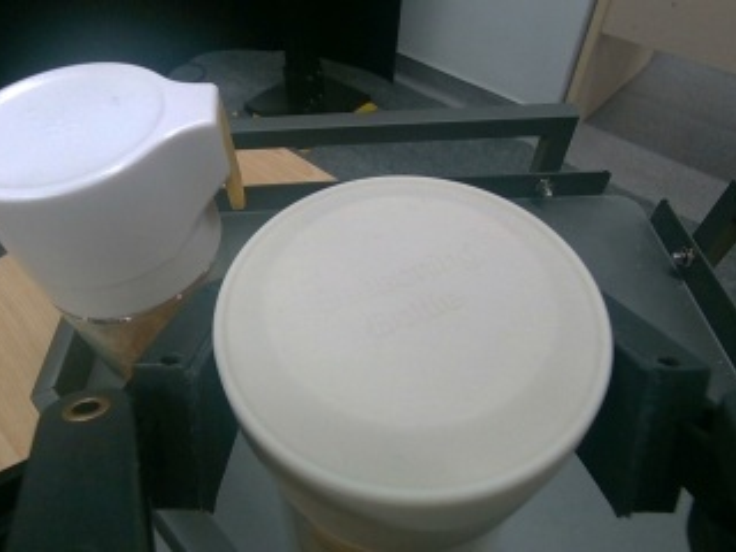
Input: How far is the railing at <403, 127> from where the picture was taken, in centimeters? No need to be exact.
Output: Roughly 27 centimeters from the viewpoint.
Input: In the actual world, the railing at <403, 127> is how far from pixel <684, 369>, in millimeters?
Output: Around 217 millimeters, point to point.
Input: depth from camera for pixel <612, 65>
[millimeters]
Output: I'd estimate 1603 millimeters.
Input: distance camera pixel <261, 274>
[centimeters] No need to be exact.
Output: 7 centimeters, roughly.
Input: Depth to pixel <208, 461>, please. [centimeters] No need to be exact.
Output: It's about 7 centimeters away.
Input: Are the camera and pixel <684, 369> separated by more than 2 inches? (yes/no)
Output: yes
